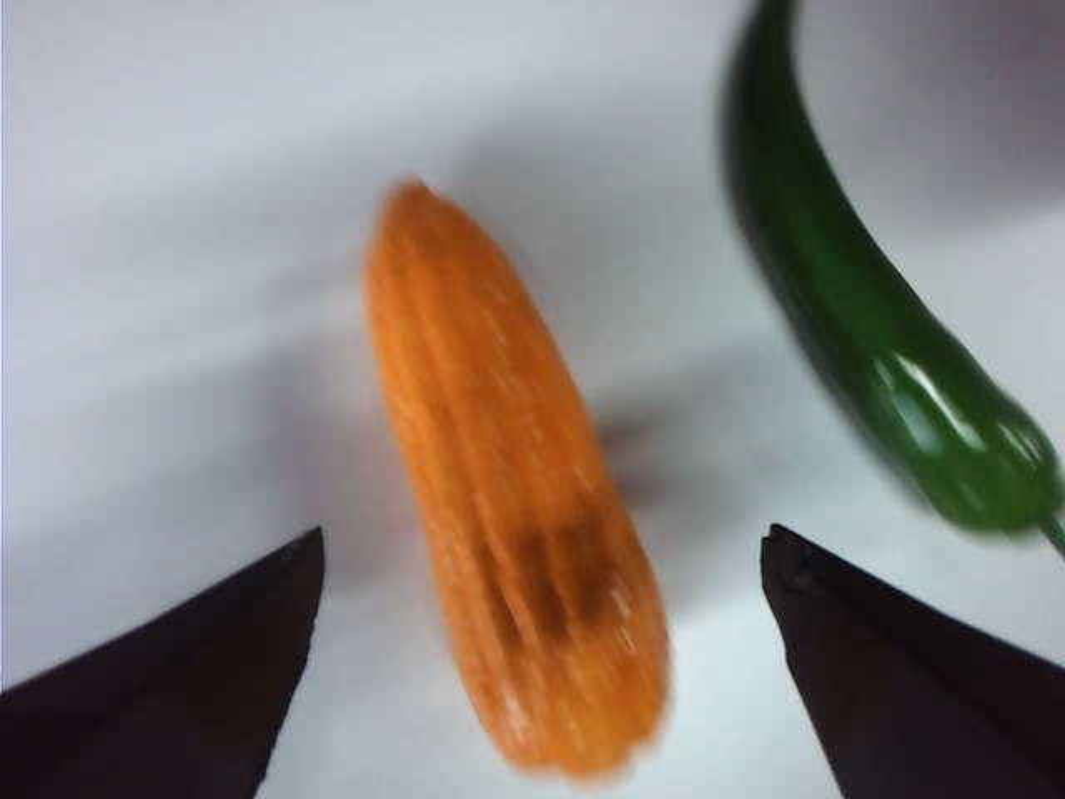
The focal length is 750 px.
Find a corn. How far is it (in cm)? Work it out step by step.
Position in the image: (510, 501)
Endpoints: (416, 503), (602, 452)
Size in the image = √((602 - 416)² + (503 - 452)²) = 193 px
Actual size ≈ 4.3 cm
Depth = focal length × actual size / size in the image = 750 × 4.3 / 193 = 16.7 cm
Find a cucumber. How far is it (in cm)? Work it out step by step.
Position in the image: (866, 315)
Endpoints: (732, 61), (1007, 535)
Size in the image = √((1007 - 732)² + (535 - 61)²) = 548 px
Actual size ≈ 14.5 cm
Depth = focal length × actual size / size in the image = 750 × 14.5 / 548 = 19.8 cm
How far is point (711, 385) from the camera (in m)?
0.21
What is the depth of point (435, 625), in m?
0.21
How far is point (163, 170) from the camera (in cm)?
21.0
